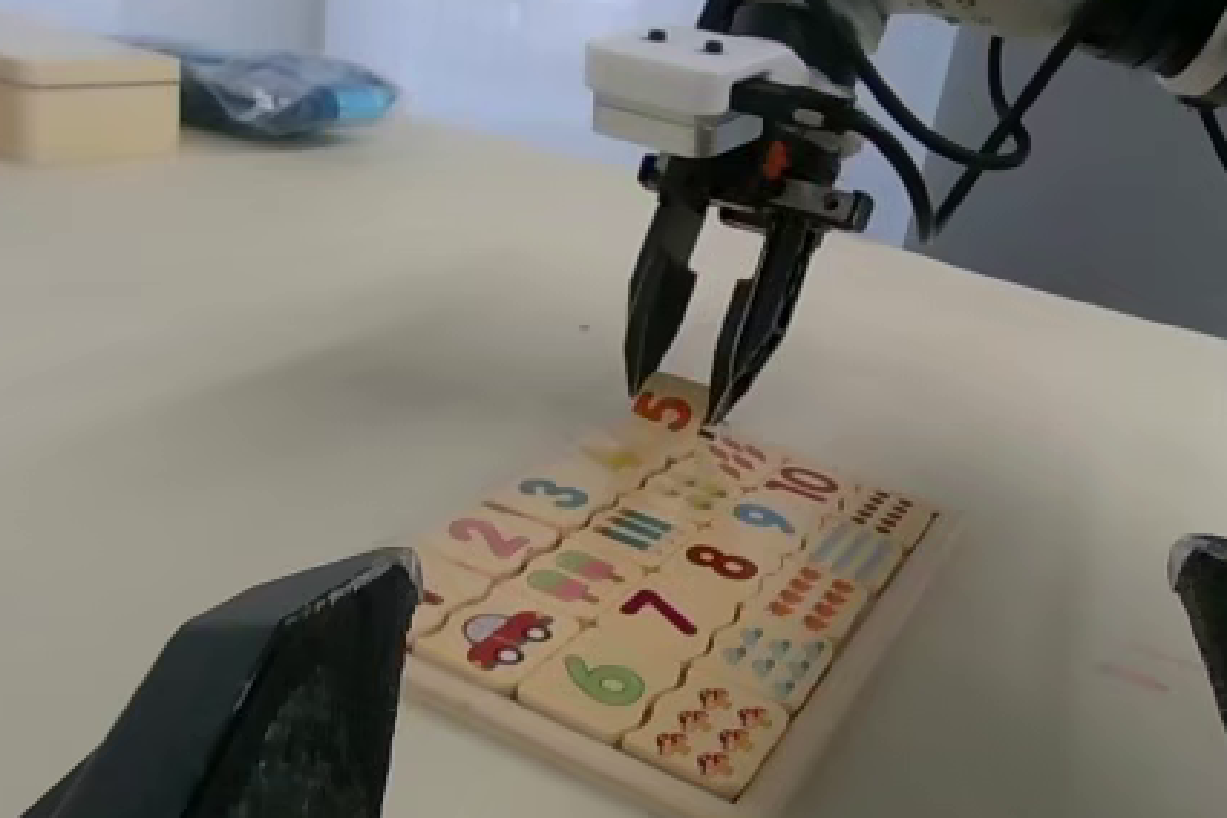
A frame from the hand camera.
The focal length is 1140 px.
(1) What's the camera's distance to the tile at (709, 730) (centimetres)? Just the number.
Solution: 25.6
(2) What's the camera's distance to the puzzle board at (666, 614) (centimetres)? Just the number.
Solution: 29.5
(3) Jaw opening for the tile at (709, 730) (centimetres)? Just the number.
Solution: 2.7
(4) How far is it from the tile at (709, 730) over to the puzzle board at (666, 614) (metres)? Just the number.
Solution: 0.046
